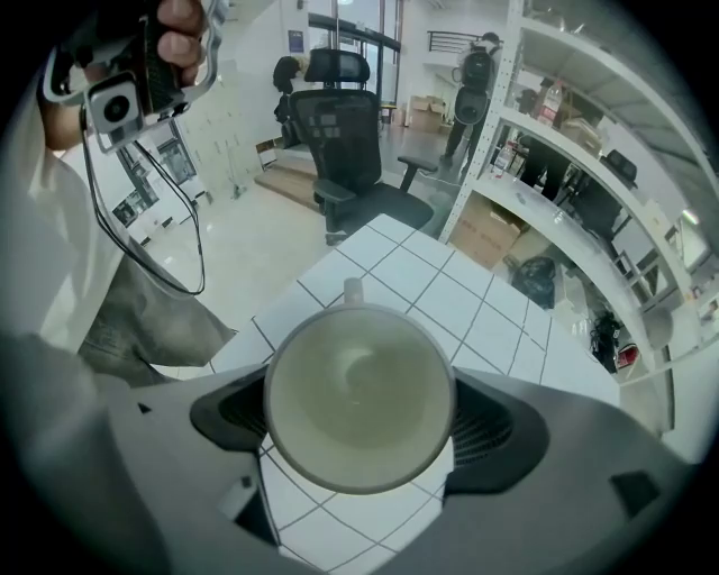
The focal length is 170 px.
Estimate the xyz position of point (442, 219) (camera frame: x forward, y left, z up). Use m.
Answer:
(1.228, -0.679, 0.531)

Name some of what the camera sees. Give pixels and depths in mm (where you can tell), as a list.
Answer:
- gridded table (478, 300): 194 mm
- cup (361, 386)

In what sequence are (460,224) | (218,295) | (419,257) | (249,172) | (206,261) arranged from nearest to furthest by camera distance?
(419,257) < (460,224) < (218,295) < (206,261) < (249,172)

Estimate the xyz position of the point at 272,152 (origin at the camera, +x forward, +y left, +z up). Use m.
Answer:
(2.374, 1.526, 2.391)

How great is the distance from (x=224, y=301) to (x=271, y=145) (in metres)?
3.083

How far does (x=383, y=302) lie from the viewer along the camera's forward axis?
19.7cm

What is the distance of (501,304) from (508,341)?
5.1 cm

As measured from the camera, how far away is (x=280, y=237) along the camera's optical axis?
1.403m

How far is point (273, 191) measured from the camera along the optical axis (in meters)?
1.866

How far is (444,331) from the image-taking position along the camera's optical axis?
6.93 inches

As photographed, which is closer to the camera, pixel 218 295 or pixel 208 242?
pixel 218 295

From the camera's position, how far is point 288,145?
7.156ft

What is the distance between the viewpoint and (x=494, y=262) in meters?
0.901

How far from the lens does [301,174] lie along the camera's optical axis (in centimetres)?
188.6

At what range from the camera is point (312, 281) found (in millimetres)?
212

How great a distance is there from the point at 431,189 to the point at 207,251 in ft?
7.494

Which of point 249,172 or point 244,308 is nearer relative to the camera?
point 244,308

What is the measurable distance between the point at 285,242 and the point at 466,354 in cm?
148.9
